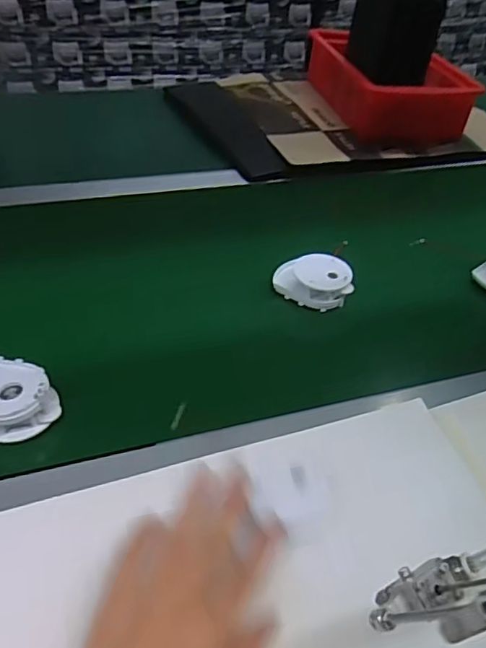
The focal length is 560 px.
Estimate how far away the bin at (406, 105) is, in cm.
97.1
